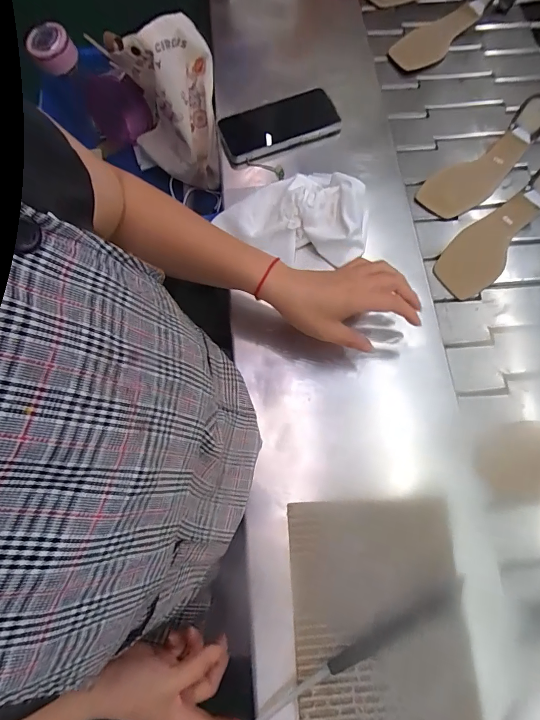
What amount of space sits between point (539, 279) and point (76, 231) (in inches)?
22.73

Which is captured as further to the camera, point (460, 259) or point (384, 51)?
point (384, 51)

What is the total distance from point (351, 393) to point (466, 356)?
0.571ft

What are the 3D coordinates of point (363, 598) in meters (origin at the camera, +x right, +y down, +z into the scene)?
(0.088, 0.224, 0.375)

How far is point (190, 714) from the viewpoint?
14.28 inches

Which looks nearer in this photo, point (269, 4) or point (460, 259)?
point (460, 259)

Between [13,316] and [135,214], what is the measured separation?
0.233m

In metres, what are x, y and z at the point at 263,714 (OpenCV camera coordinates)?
(-0.006, 0.314, 0.355)

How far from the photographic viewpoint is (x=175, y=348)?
0.281 metres

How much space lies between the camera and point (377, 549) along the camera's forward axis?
38.3cm

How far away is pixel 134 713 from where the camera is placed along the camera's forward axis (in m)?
0.335

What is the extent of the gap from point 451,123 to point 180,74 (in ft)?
1.395

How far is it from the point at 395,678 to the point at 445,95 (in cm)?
80.1

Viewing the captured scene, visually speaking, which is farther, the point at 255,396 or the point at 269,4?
the point at 269,4

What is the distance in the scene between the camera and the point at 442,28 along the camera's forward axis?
69.7 centimetres

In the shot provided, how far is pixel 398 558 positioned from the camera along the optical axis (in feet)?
1.235

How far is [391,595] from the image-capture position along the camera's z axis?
37.2 cm

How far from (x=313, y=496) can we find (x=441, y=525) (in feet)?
0.406

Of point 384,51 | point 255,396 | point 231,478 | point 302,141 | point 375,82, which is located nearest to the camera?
point 231,478

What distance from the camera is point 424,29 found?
70.3cm

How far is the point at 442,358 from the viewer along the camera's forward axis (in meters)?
0.473

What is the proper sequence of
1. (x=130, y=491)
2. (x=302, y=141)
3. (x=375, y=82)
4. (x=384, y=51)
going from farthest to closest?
(x=384, y=51) > (x=375, y=82) > (x=302, y=141) > (x=130, y=491)

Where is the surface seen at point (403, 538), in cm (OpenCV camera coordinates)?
(12.7, 17.0, 38.1)
